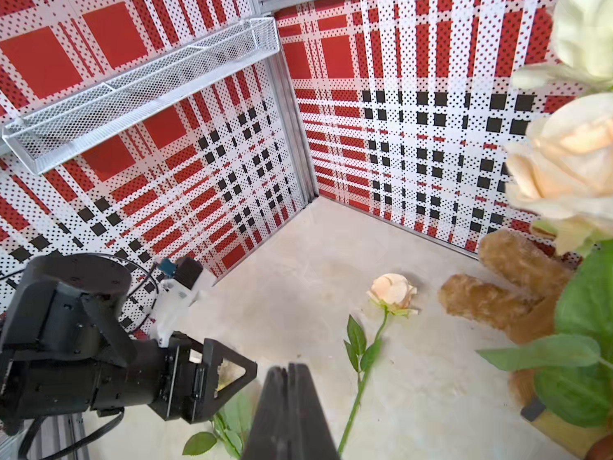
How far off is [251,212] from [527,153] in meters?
0.656

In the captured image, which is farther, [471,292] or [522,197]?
[471,292]

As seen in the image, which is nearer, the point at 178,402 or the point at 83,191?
the point at 178,402

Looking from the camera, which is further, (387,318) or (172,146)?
(172,146)

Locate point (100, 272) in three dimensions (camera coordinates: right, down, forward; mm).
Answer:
(-173, 33, 219)

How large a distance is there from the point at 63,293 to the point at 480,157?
0.576 m

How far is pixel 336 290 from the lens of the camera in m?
0.578

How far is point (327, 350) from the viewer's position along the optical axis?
0.491 meters

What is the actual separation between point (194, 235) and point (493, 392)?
2.020 feet

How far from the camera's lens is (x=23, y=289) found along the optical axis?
17.9 cm

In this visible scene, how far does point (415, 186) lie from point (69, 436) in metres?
0.802

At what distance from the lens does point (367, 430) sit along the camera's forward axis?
0.398 meters

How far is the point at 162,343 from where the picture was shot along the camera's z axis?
11.13 inches

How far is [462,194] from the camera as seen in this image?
0.553m

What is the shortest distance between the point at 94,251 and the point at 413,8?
66.4 centimetres

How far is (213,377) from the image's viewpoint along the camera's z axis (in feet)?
0.887

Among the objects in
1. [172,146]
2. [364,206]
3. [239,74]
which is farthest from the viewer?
[364,206]

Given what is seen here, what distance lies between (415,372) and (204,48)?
626 mm

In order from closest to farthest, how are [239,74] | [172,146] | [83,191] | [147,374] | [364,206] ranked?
[147,374], [83,191], [172,146], [239,74], [364,206]

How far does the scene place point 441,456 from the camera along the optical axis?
1.198ft

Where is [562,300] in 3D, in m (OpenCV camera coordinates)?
(0.153, 0.039, 0.179)

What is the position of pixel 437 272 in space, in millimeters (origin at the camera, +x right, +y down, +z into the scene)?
(251, 77, 560)

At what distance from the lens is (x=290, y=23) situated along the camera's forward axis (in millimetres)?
568
